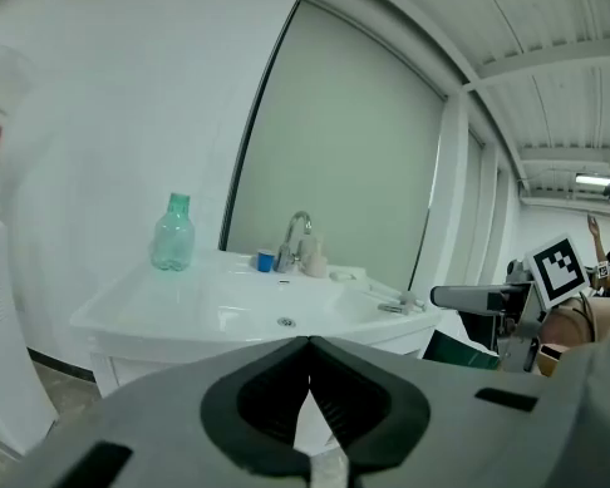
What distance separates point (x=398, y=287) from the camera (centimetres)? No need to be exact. around 140 cm
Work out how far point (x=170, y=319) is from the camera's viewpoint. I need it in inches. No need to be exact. around 11 in
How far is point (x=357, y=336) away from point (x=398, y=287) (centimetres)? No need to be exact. around 120 cm
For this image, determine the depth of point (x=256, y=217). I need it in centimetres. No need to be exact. around 88 cm
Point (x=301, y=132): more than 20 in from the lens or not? yes
